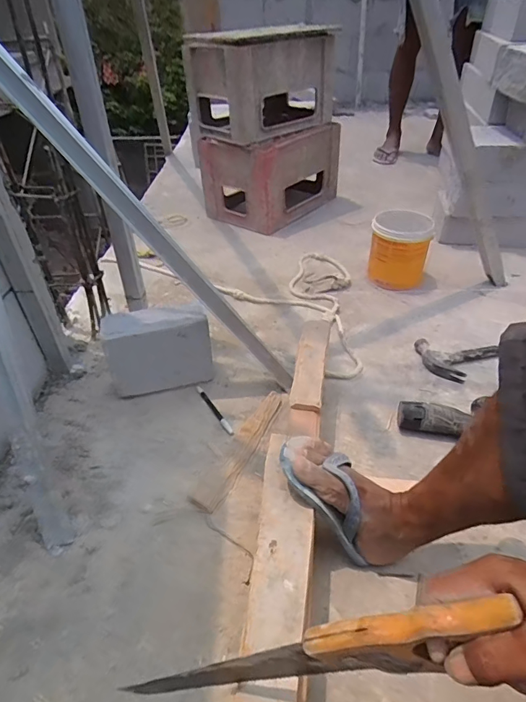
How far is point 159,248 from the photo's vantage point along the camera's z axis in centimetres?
72.0

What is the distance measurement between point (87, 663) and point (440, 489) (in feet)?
1.598

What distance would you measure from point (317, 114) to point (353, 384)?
110.2cm

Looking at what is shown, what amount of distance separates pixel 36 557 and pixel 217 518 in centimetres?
27.0

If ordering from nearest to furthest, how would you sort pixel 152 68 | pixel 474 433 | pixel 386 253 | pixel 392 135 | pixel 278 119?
pixel 474 433
pixel 386 253
pixel 278 119
pixel 152 68
pixel 392 135

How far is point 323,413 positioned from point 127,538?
40.5 cm

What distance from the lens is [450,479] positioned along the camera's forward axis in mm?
494

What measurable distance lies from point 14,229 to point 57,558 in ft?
1.802

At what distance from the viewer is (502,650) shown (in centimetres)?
25.5

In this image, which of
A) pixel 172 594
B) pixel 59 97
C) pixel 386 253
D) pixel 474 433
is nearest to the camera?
pixel 474 433

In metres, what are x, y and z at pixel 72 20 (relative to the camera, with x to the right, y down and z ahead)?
(-0.308, -0.536, 0.708)

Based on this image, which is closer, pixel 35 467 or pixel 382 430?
pixel 35 467

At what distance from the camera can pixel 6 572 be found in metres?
0.633

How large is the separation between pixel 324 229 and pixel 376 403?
0.811 metres

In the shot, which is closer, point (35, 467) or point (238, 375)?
point (35, 467)

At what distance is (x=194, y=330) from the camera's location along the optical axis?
0.834 m

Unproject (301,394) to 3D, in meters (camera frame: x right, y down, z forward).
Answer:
(0.062, 0.069, 0.696)

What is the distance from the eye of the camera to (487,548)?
64.5 centimetres

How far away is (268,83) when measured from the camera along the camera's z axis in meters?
1.406

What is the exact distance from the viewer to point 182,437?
2.657 feet

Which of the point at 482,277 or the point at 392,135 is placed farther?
the point at 392,135

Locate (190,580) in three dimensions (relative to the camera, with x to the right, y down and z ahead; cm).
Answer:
(-10.3, 32.3, 61.6)

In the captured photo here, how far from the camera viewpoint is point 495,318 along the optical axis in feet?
3.496
